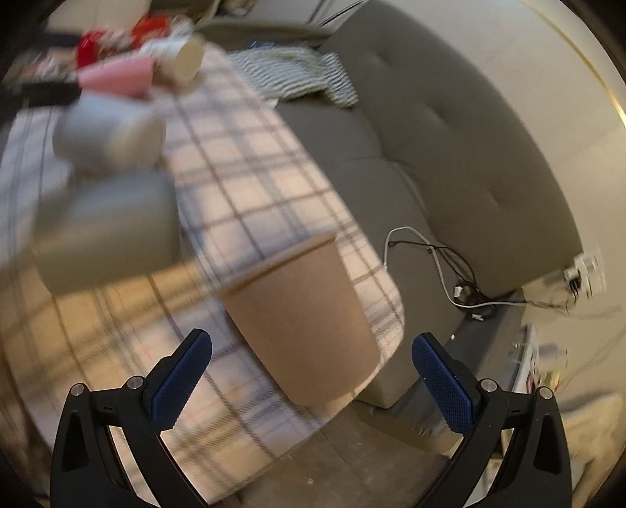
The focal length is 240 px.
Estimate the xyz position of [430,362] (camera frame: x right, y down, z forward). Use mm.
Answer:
(48, 41, 85)

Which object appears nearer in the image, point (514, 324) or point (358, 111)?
point (514, 324)

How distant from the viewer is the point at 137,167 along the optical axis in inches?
5.57

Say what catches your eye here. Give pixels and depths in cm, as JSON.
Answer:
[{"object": "tan cup", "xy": [301, 324], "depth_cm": 12.3}]

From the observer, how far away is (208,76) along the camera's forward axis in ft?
0.815

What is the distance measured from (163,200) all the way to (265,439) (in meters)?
0.185

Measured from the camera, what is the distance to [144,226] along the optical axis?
0.360 ft

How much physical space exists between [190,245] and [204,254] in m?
0.014

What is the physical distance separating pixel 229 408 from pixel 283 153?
258 mm

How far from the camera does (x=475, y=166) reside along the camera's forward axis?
538 millimetres

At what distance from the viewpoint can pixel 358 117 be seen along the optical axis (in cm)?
73.2

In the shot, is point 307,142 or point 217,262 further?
point 307,142

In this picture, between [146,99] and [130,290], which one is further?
[146,99]

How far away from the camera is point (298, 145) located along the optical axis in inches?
10.60

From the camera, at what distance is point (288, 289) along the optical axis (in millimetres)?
122

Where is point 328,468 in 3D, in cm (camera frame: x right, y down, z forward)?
(5.3, 68.9, 58.7)

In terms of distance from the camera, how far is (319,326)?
124mm

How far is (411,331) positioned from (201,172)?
53.4 cm
